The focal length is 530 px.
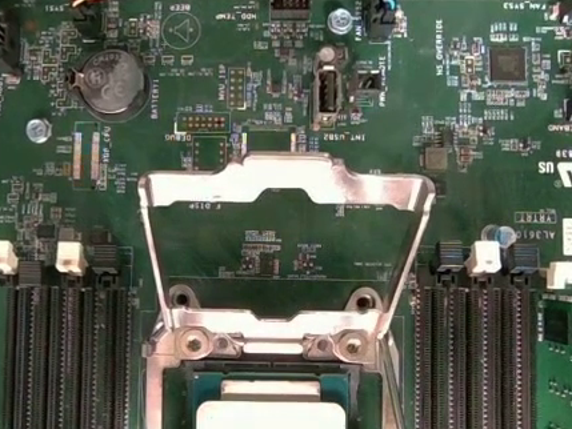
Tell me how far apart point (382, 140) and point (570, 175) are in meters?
0.058

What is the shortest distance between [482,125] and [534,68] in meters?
0.025

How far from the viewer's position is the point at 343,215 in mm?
164

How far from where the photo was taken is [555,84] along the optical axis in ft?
0.567

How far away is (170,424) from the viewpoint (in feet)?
0.503

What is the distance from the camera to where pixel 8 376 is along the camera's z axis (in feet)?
0.494

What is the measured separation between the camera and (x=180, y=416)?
154mm

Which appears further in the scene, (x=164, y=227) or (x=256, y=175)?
(x=164, y=227)

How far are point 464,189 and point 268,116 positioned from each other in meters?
0.064

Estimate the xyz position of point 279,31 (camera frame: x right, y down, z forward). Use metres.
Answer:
(-0.002, -0.058, 0.169)

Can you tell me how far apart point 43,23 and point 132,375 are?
0.115 m

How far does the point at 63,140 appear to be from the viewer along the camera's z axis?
0.161 metres

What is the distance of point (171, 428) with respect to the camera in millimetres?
153

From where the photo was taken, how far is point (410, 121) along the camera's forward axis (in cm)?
16.9

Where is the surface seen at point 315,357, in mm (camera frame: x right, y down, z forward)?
(8, 42, 155)

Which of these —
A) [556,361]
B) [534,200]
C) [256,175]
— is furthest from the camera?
[534,200]

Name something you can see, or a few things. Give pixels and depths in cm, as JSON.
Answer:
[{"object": "cpu cover", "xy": [192, 184], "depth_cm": 10.8}]

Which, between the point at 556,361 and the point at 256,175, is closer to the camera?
the point at 256,175
